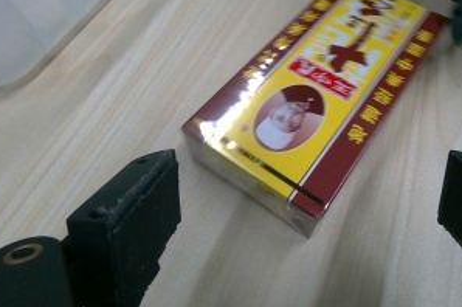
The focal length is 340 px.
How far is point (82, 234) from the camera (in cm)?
6.2
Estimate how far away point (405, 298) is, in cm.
11.9
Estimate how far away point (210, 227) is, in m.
0.13
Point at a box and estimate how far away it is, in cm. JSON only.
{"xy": [279, 134], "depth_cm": 12.2}
